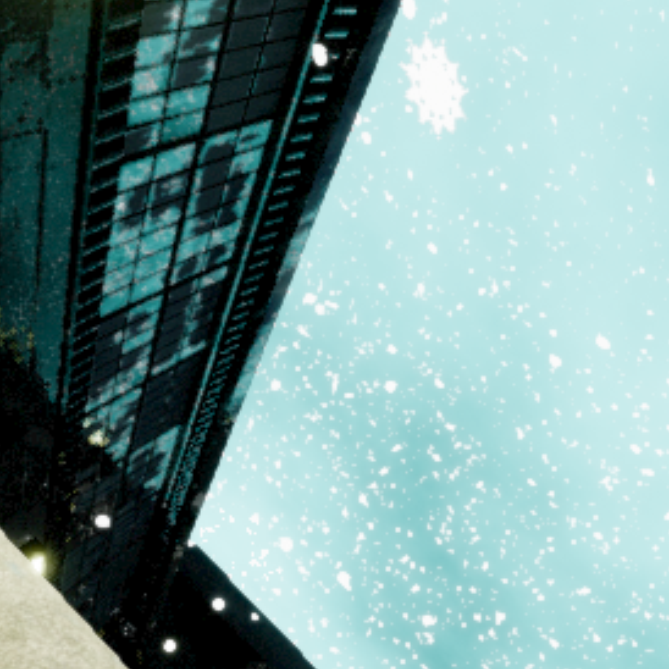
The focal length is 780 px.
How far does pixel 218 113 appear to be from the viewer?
17.3 feet

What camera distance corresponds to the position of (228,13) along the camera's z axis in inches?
185

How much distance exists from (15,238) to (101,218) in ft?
1.82

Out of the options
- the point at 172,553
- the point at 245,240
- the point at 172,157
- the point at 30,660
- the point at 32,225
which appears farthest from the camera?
the point at 172,553

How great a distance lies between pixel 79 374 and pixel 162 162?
1757 millimetres

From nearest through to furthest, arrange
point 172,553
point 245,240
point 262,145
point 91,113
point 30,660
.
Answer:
point 30,660
point 91,113
point 262,145
point 245,240
point 172,553

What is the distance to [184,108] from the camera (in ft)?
16.4

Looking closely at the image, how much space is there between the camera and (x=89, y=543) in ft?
29.6

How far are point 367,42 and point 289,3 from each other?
0.63 metres

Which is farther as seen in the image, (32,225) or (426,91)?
(32,225)

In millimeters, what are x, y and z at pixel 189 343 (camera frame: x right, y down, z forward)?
(-1274, 110, 7301)

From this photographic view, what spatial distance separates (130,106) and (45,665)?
3.44 m

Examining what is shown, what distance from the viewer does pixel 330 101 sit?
582 cm

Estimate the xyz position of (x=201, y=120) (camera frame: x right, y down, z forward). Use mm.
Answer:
(-800, -1315, 5197)

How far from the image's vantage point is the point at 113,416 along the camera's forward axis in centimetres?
721

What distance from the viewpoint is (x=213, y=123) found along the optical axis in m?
5.31

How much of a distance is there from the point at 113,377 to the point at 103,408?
0.43m

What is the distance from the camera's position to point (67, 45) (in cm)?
385

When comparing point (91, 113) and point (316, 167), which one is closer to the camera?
point (91, 113)

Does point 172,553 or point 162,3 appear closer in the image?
point 162,3

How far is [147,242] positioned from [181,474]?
13.9ft

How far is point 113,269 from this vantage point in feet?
18.5

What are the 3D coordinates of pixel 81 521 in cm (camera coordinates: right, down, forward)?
(-260, 199, 839)
